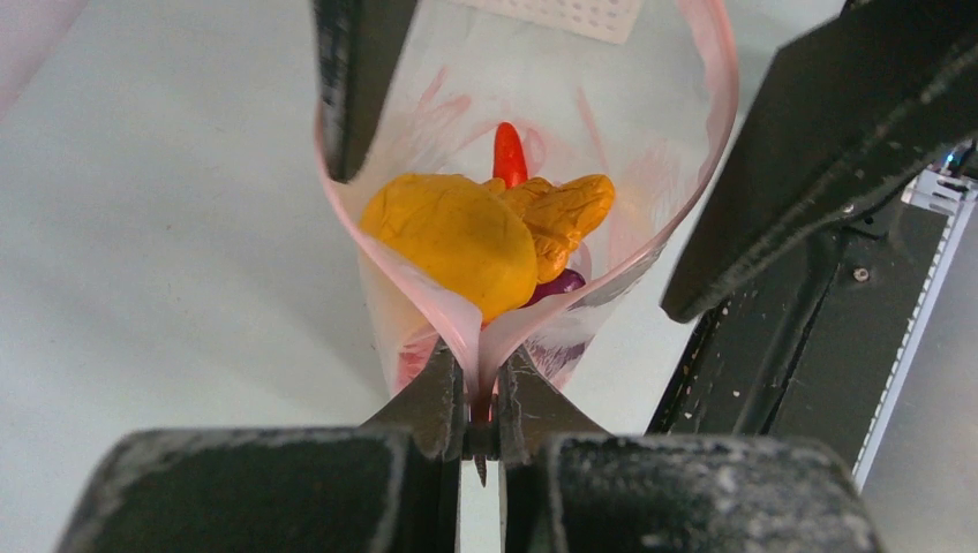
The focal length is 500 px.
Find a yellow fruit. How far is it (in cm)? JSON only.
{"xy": [436, 216], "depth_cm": 18.4}
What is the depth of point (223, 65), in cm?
49.0
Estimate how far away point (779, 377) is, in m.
0.359
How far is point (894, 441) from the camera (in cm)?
34.1
